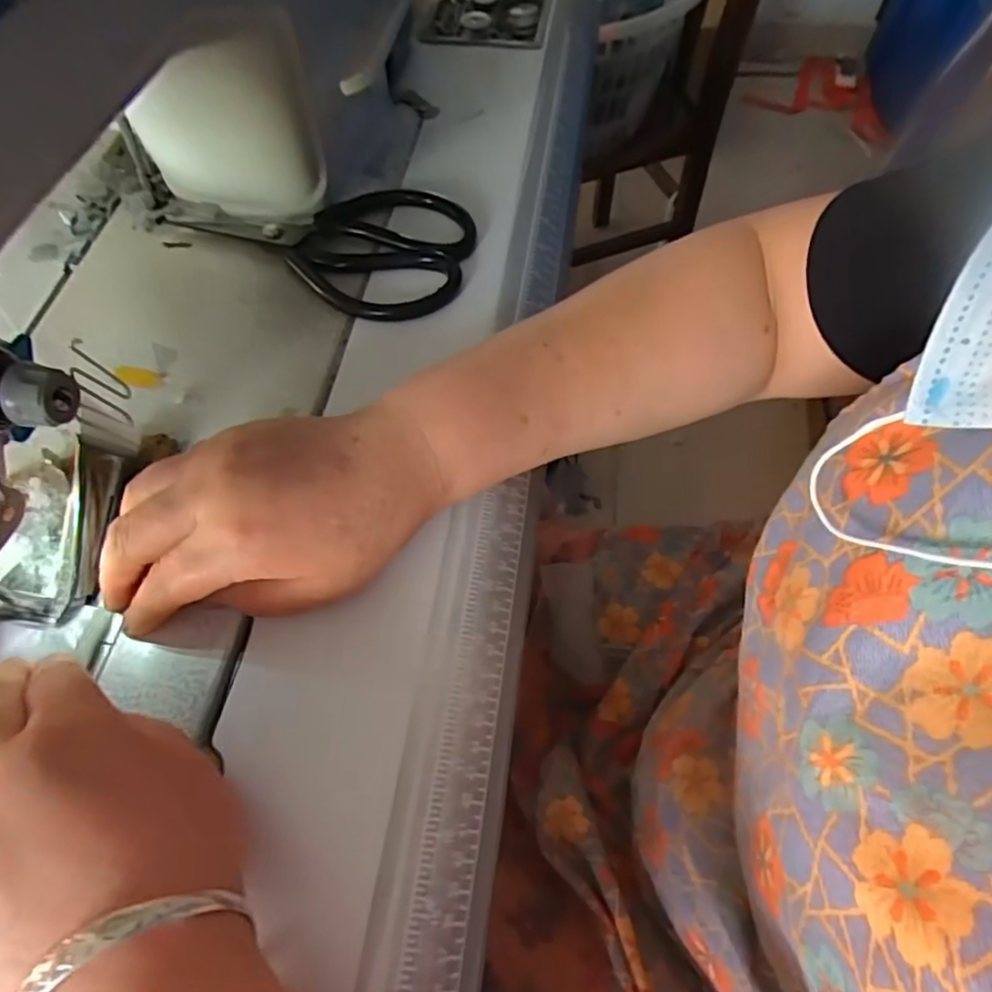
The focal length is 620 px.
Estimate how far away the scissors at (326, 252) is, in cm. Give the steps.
Edges: (156, 222), (428, 192)
Actual span across the line of sight ≈ 16.6 cm
Span in pixels = √((428 − 156)² + (222 − 192)²) = 274 px
Distance = focal length × actual span ÷ span in pixels = 620 × 16.6 ÷ 274 = 37.6 cm
